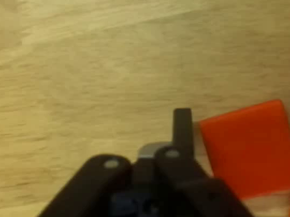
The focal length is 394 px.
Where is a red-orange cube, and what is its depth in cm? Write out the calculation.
Pixel: (254, 152)
Edges: (239, 109), (265, 195)
Apparent size = √((265 − 239)² + (195 − 109)²) = 90 px
Real size ≈ 3.3 cm
Depth = focal length × real size ÷ apparent size = 394 × 3.3 ÷ 90 = 14.4 cm
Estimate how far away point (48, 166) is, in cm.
18.7
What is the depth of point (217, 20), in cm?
17.8
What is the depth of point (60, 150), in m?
0.186
